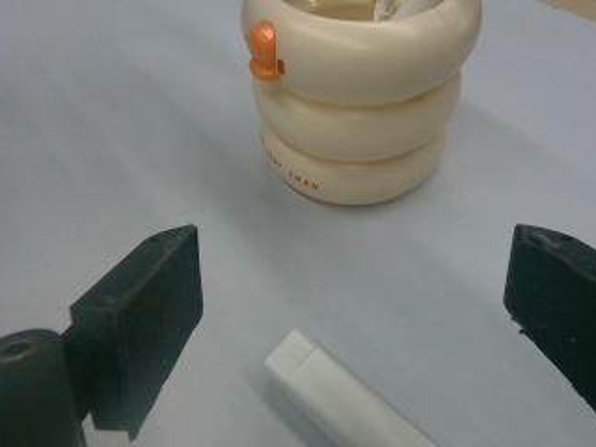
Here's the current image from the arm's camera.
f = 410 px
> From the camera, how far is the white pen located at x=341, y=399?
0.142 meters
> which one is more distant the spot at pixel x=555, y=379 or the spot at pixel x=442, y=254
The spot at pixel x=442, y=254
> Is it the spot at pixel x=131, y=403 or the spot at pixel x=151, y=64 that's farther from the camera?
The spot at pixel x=151, y=64
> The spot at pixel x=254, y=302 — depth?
0.190 meters
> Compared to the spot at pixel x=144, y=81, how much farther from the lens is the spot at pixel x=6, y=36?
0.045 meters
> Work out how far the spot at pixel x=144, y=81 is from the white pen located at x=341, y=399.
0.261 meters
